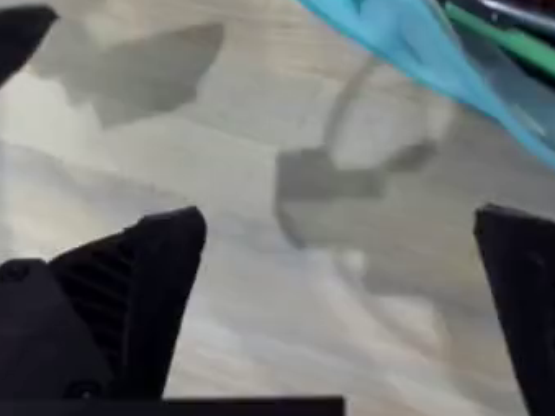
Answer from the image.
Question: Which is farther out, the spot at (x=357, y=135) or the spot at (x=33, y=243)?
[A] the spot at (x=357, y=135)
[B] the spot at (x=33, y=243)
Answer: B

Question: Which is farther out, the spot at (x=40, y=97) or the spot at (x=27, y=43)?
[A] the spot at (x=40, y=97)
[B] the spot at (x=27, y=43)
Answer: A

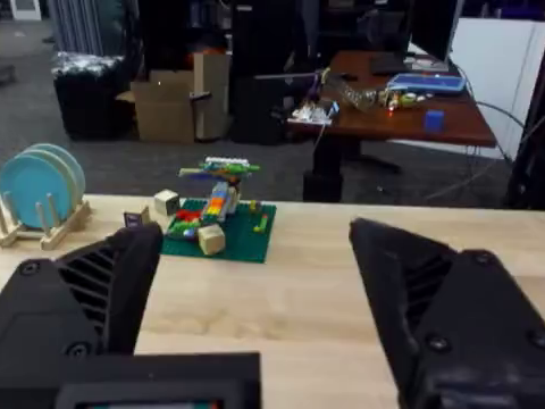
Question: Which is farther out, the spot at (x=16, y=80) or the spot at (x=199, y=50)?
[A] the spot at (x=199, y=50)
[B] the spot at (x=16, y=80)
Answer: B

Question: Which is farther out, the spot at (x=460, y=136) or the spot at (x=380, y=166)?
[A] the spot at (x=380, y=166)
[B] the spot at (x=460, y=136)
Answer: A

